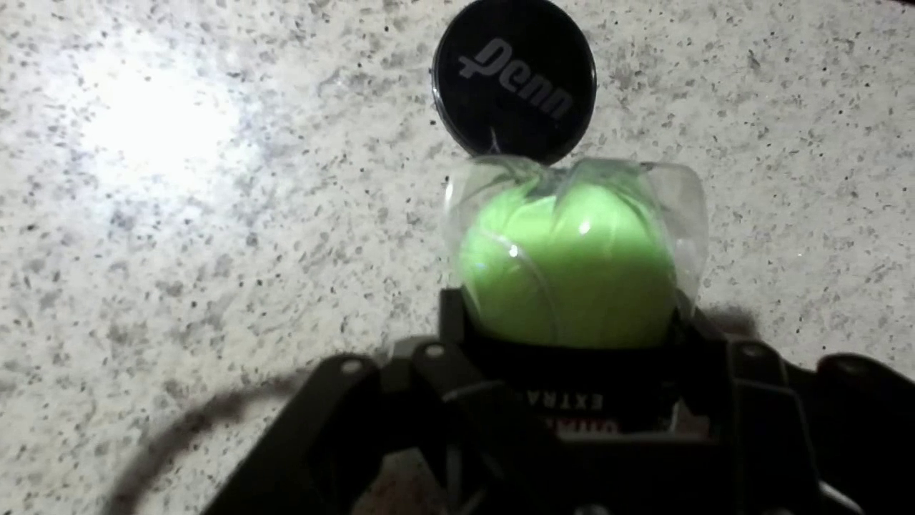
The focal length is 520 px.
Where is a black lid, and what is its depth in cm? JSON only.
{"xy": [512, 66], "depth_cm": 23.6}
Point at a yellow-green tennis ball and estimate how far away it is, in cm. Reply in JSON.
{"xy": [563, 260], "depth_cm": 14.5}
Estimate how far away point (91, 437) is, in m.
0.212
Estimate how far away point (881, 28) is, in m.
0.297
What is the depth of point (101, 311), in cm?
21.1
